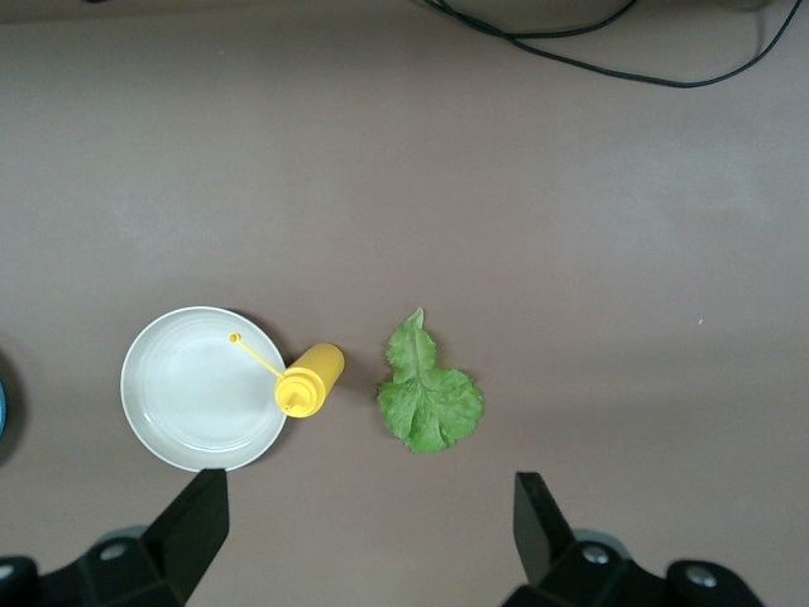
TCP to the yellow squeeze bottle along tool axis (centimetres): 27
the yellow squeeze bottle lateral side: left
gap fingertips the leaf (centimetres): 42
